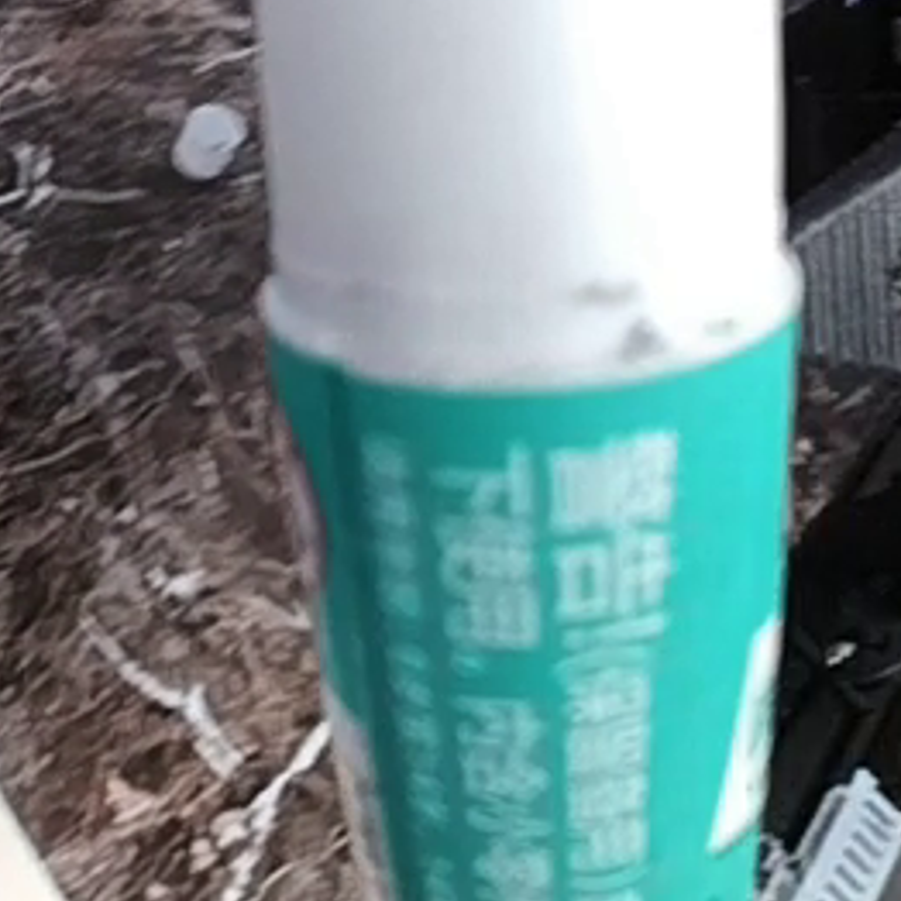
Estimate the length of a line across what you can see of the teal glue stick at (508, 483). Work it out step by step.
Actual span ≈ 2.1 cm
Edges: (299, 490), (787, 475)
Span in pixels = √((787 − 299)² + (490 − 475)²) = 488 px
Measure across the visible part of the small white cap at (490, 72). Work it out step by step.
Actual span ≈ 2.0 cm
Edges: (262, 80), (778, 64)
Span in pixels = √((778 − 262)² + (80 − 64)²) = 516 px
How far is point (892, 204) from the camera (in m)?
0.13
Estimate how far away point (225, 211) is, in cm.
49.2
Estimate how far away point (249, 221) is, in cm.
49.7
